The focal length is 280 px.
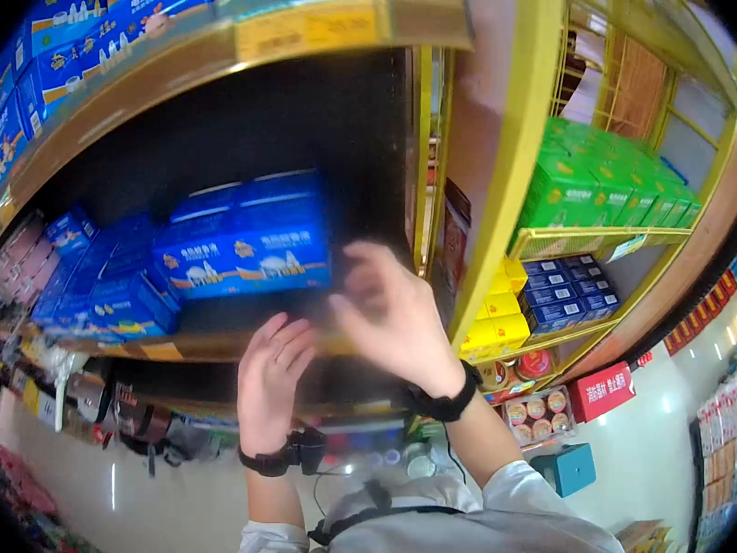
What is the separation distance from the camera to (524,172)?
7.14 inches

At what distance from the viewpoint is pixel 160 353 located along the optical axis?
364 mm

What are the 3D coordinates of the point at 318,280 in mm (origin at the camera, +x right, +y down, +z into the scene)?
(-71, 5, 398)

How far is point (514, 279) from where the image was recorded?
495mm

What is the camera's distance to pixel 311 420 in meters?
0.89

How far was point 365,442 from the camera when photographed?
107.3 cm

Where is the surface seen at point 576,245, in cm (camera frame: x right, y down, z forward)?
(23.7, -3.6, 25.7)

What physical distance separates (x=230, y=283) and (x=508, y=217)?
0.38 m

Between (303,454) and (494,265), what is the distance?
0.30m

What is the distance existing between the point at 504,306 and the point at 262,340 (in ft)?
1.29

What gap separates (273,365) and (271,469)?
0.423 ft

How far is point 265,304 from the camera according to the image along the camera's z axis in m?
0.42

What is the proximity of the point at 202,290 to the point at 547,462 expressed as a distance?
5.162ft

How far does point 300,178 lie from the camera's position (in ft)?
1.32

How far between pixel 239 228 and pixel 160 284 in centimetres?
16.3

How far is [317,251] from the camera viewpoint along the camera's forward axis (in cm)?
35.9

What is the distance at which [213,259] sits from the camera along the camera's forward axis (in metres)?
0.36

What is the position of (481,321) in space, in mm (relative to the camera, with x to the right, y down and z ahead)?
(190, 75, 447)
